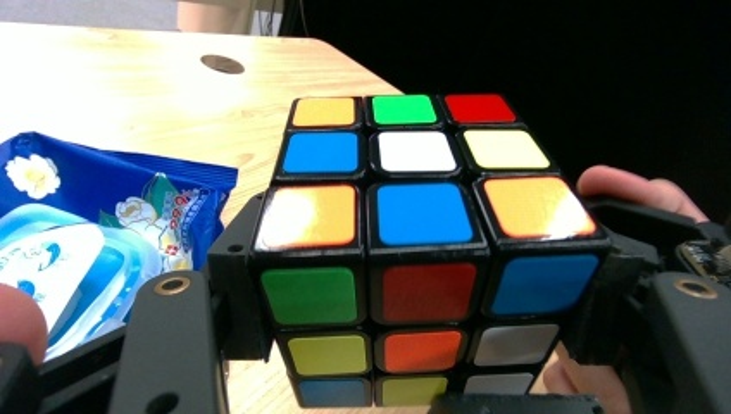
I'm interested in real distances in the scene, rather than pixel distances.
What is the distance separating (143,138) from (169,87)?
96 mm

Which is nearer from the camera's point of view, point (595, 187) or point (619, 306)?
point (619, 306)

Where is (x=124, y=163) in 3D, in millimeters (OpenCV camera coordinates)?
(-122, -22, 189)

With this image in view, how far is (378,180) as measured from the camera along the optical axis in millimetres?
81

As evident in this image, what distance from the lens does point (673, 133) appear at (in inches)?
32.31

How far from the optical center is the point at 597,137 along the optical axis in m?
0.924

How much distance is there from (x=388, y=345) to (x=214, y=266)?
41mm

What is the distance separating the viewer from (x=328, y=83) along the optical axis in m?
0.503

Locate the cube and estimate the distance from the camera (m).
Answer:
[414, 250], 0.066 m

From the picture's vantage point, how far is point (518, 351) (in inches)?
3.32

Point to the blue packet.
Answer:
(106,233)

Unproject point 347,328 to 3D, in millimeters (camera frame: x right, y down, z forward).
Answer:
(-4, 26, 79)

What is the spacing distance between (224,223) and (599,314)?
22.2cm

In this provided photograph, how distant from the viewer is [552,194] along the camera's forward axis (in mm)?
74

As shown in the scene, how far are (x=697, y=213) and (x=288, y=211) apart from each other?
0.174m

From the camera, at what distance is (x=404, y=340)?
81mm

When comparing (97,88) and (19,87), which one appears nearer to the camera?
(19,87)

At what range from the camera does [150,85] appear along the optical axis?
0.344 meters

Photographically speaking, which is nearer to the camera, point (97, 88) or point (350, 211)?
point (350, 211)
